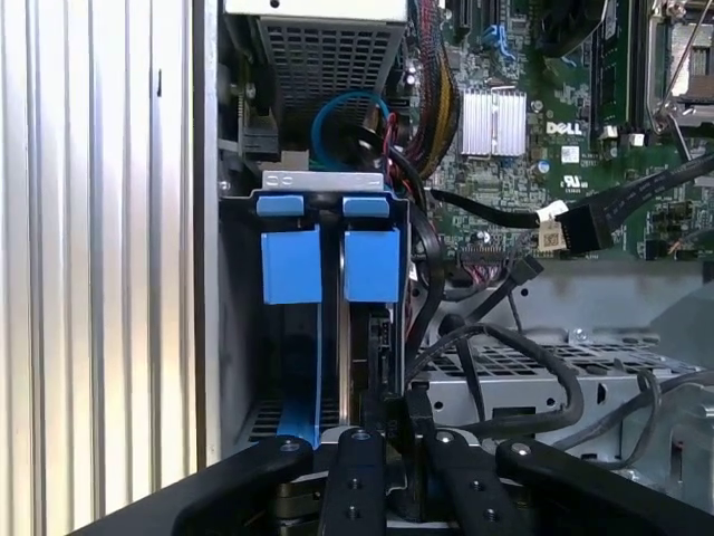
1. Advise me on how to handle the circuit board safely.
Hold it by its edges and ground yourself first to avoid static damage.
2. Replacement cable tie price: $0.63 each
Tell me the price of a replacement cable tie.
$0.63 each
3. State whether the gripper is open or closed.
The gripper's fingers look closed or nearly closed.
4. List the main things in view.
An open computer case with a green circuit board, a silver heat sink, blue plastic tabs, black and coloured cables, and a ribbed metal surface beside it.
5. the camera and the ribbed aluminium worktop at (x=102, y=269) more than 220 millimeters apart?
Yes
